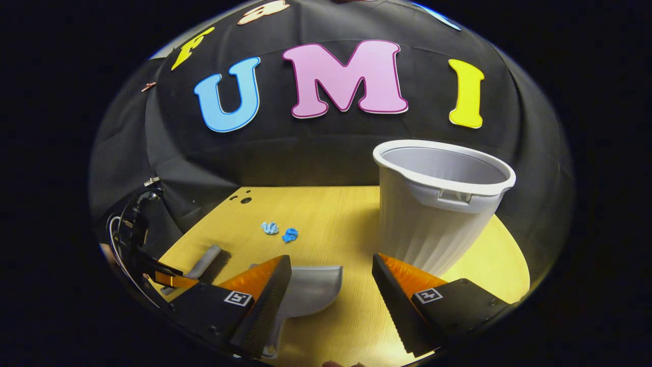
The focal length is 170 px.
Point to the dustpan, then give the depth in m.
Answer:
[311, 293], 0.246 m

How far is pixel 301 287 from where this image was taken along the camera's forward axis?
0.260 meters

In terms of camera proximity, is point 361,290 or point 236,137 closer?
point 361,290

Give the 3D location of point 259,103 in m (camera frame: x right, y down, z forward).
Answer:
(-0.231, -0.326, 0.456)

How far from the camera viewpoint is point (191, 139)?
559 mm

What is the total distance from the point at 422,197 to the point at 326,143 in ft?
1.461

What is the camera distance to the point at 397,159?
0.925 feet

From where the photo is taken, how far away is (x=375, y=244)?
35.4cm

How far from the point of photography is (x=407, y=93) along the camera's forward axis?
37.2 cm

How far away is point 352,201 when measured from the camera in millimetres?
549

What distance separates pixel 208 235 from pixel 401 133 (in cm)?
75.4

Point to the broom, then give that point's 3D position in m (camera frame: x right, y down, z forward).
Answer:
[201,262], at (-0.311, 0.211, 0.271)

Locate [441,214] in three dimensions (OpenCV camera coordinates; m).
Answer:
(0.118, 0.031, 0.136)

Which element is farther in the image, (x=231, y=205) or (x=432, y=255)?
(x=231, y=205)

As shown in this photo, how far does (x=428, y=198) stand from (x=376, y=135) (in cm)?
41.2

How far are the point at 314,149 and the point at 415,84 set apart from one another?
0.430m

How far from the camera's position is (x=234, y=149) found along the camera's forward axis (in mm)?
585

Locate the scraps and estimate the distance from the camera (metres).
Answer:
(291, 235), 0.404 metres

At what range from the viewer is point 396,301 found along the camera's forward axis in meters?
0.072

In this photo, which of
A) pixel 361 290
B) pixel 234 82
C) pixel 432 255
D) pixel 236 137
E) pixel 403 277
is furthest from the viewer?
pixel 236 137

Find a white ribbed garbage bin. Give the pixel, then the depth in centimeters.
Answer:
(438, 204), 12.6 centimeters
